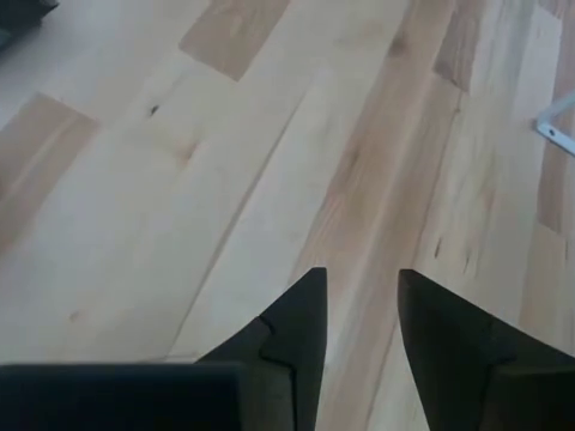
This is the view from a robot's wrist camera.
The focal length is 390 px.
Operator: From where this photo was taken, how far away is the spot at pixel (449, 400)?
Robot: Around 2.8 in.
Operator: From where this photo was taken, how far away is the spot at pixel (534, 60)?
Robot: Around 15.0 in.
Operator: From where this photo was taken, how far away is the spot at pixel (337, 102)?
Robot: Around 11.5 in.
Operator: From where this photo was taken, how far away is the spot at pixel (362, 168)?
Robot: Around 11.0 in.
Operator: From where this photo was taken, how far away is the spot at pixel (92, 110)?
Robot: Around 9.5 in.
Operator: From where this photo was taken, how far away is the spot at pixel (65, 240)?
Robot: Around 8.5 in.
